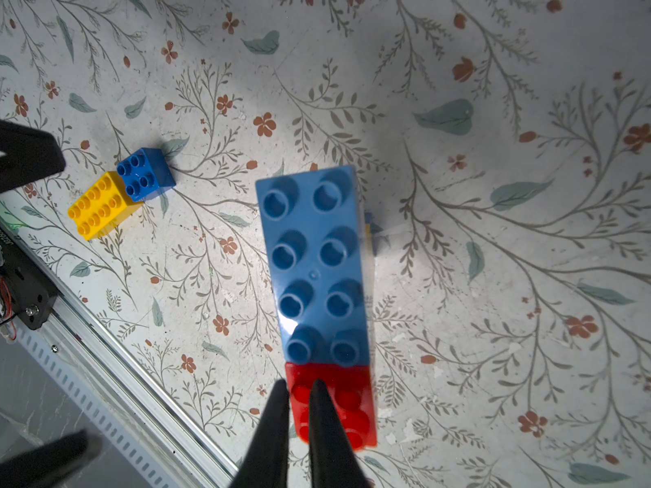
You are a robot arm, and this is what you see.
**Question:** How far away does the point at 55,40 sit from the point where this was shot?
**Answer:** 21.2 cm

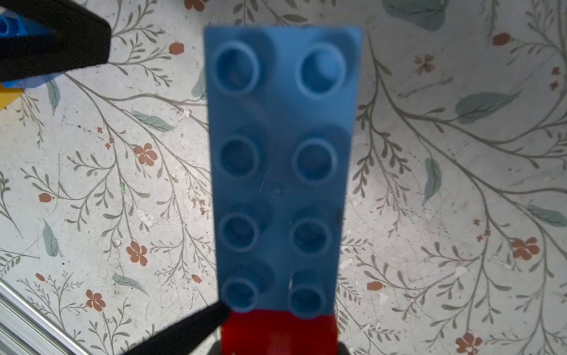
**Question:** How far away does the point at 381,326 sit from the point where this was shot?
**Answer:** 20.5 cm

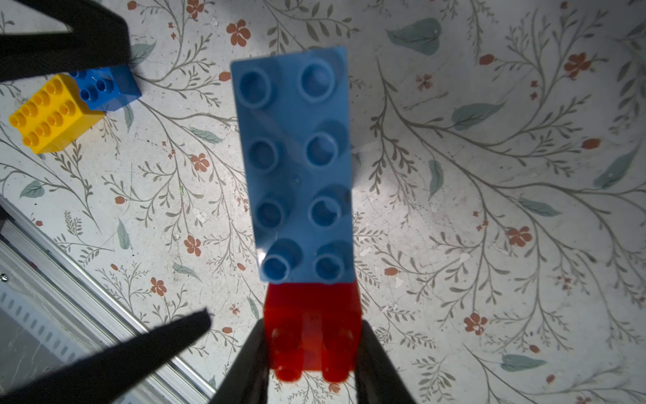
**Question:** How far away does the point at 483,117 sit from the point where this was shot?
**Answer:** 16.3 cm

